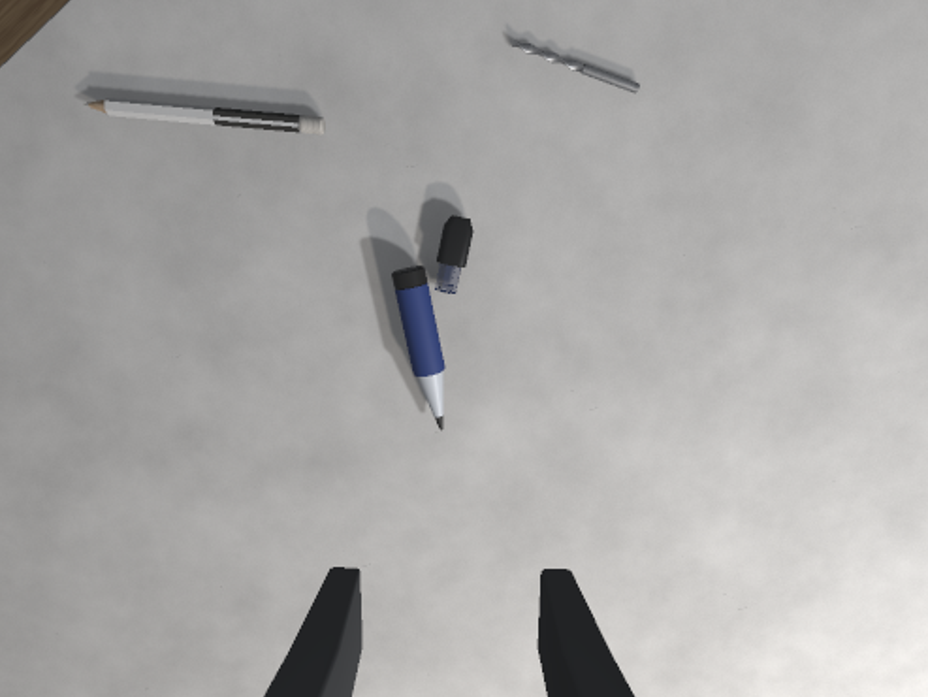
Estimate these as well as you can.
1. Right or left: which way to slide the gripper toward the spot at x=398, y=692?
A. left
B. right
A
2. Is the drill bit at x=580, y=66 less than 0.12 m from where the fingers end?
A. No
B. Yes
A
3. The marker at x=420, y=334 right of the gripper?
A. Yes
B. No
B
